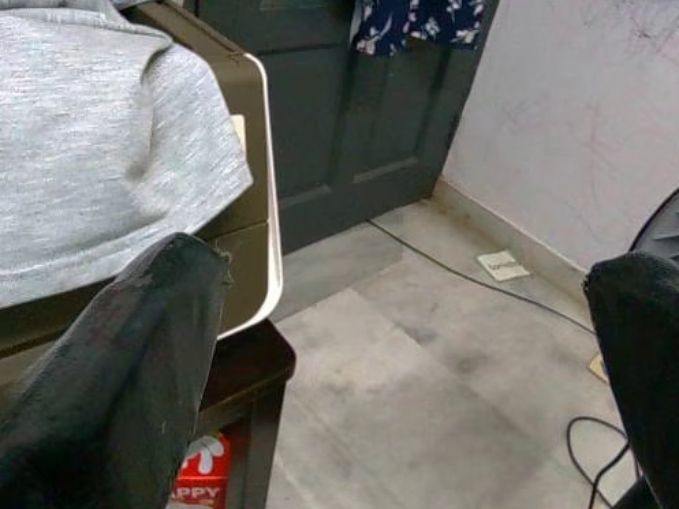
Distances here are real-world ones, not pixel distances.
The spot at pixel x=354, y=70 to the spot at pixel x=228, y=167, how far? 84 cm
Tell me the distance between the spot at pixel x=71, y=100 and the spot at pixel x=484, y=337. 106 cm
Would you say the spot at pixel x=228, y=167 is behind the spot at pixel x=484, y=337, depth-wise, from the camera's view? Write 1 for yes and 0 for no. 0
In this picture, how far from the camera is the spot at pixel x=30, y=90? 27 cm
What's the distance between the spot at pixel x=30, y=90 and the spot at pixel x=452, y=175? 134 cm
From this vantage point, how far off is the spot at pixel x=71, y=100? 27 cm
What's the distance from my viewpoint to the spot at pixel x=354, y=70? 110 cm
